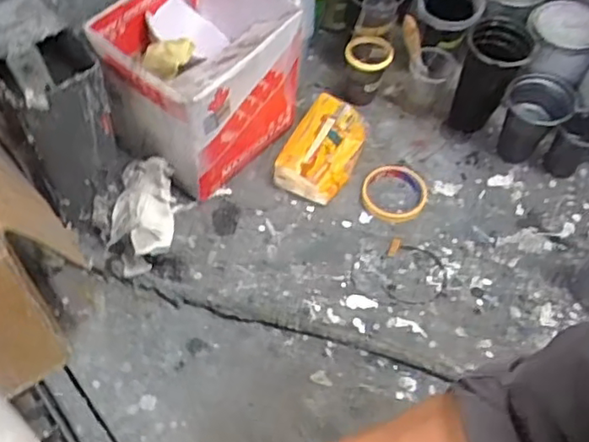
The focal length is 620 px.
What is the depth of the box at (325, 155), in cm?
92.8
